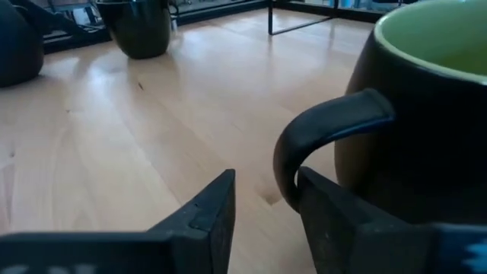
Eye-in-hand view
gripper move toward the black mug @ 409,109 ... 3.8 centimetres to the right, 3.8 centimetres up and 2.6 centimetres back
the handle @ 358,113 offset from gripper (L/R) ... 2.5 centimetres to the right
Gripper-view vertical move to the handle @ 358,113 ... up
